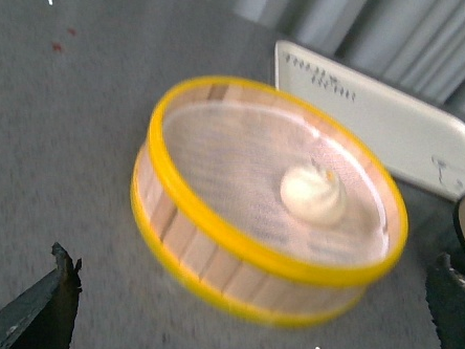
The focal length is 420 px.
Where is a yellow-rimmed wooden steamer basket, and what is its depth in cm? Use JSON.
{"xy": [226, 137], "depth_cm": 37.6}
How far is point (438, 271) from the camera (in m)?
0.097
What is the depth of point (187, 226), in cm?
25.9
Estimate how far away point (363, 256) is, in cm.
31.3
